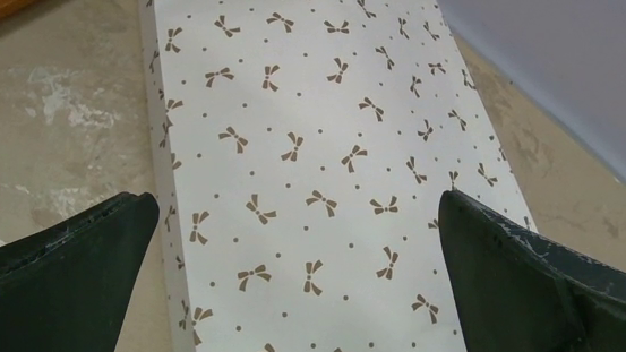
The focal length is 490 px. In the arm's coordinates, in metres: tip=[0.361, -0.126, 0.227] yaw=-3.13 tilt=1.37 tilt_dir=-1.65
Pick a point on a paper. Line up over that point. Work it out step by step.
Paper: at (320, 122)
Spot straight below the gripper: (201, 275)
Gap right in the image ≈ 0.059 m
Gap up in the image ≈ 0.093 m
Image right, in the arm's axes = (cos(yaw), sin(yaw)) = (cos(-3.13), sin(-3.13)) = (-1.000, -0.012)
Image up, in the arm's axes = (-sin(yaw), cos(yaw)) = (0.012, -1.000)
Move = gap right * image right + gap up * image up = 0.059 * (-1.000, -0.012) + 0.093 * (0.012, -1.000) = (-0.058, -0.094) m
Target = tip + move = (0.361, -0.126) + (-0.058, -0.094) = (0.303, -0.220) m
Distance to move = sqrt((-0.058)^2 + (-0.094)^2) = 0.110 m
Lined up before the move (within 0.02 m)? 0.110 >= 0.02, so no
